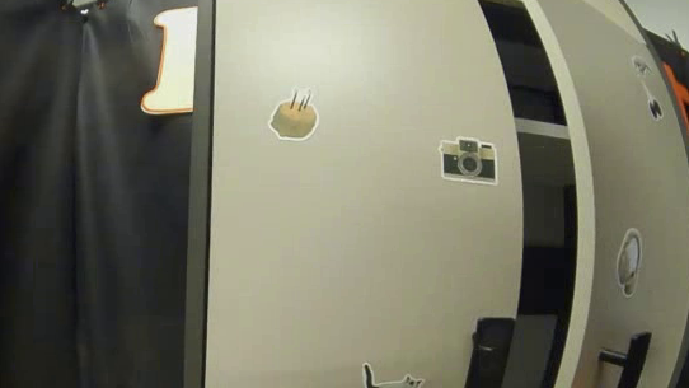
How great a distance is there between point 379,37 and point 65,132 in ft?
2.212

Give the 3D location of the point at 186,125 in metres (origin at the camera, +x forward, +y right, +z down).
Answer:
(0.721, -0.288, -0.155)

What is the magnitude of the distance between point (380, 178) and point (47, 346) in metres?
0.681

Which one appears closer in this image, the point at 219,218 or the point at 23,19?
the point at 219,218

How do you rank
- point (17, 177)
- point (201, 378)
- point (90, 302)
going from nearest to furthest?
point (201, 378) → point (17, 177) → point (90, 302)

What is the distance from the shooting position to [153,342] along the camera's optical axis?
0.653 m

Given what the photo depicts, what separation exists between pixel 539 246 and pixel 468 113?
389 millimetres

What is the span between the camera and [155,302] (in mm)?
666

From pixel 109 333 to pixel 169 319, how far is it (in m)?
0.138

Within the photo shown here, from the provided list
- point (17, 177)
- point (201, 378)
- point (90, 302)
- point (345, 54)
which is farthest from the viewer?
point (90, 302)

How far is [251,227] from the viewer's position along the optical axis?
0.291m

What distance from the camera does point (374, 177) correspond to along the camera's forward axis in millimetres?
303

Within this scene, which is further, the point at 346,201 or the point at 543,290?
the point at 543,290

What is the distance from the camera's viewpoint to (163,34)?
2.432 ft

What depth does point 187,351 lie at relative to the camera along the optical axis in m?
0.271

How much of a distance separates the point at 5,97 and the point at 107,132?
0.247 metres

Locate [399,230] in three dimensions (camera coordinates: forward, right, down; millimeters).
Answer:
(298, 41, 29)

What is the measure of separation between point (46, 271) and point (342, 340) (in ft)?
1.986

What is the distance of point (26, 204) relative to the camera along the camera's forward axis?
54.0cm

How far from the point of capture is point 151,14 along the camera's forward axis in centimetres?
76.9

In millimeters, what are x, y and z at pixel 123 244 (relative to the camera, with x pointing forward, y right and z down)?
(679, -413, 103)

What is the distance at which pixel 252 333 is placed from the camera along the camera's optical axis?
279 millimetres

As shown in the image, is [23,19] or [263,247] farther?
[23,19]
